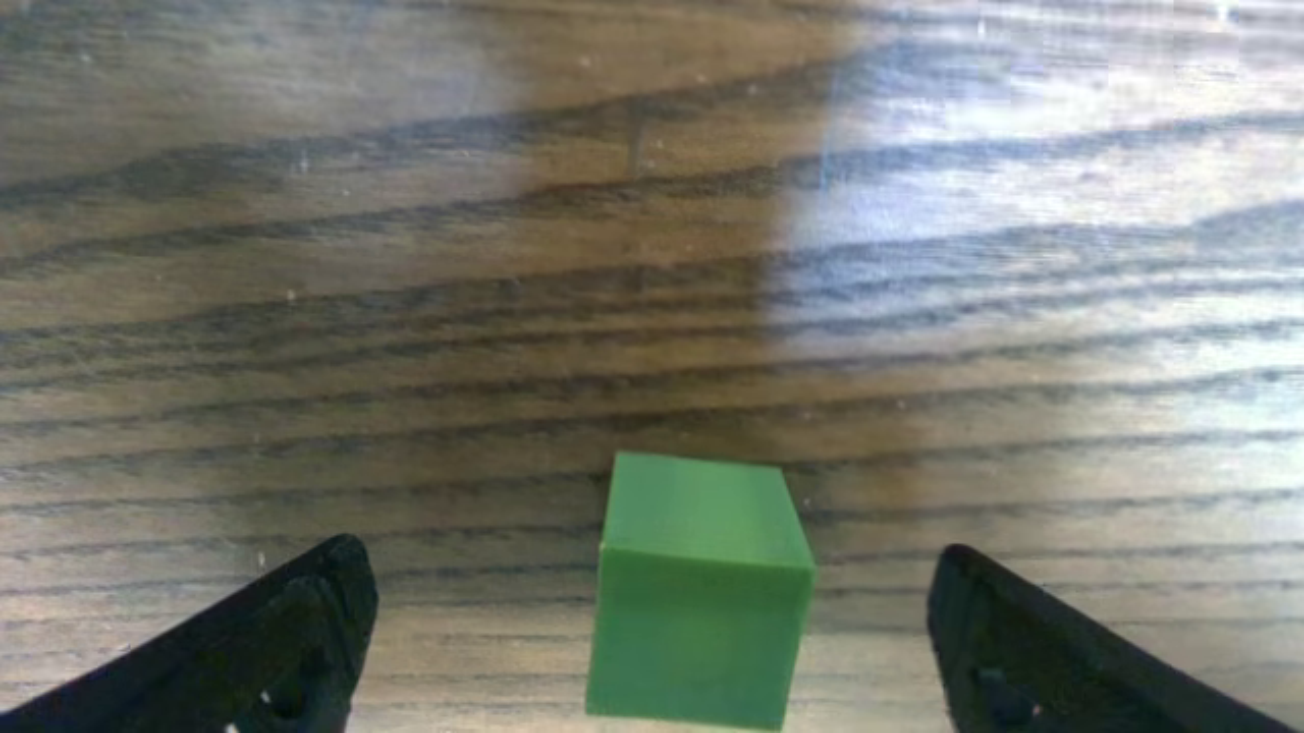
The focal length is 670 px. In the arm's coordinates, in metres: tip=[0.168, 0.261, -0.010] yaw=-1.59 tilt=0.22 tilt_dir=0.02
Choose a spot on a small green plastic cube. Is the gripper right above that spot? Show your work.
Small green plastic cube: pixel (697, 581)
Going straight down, the gripper lands at: (651, 578)
Error right in the image ≈ 0.006 m
Error up in the image ≈ 0.011 m
Image right, in the arm's axes = (cos(yaw), sin(yaw)) = (cos(-1.59), sin(-1.59)) = (-0.019, -1.000)
Image up, in the arm's axes = (-sin(yaw), cos(yaw)) = (1.000, -0.019)
Move = error right × image right + error up × image up = 0.006 × (-0.019, -1.000) + 0.011 × (1.000, -0.019) = (0.011, -0.006) m
New position = tip + move = (0.168, 0.261) + (0.011, -0.006) = (0.179, 0.255) m
Length of the move = √(0.011² + (-0.006)²) = 0.013 m
Lined up (within 0.02 m)? 0.013 < 0.02, so yes
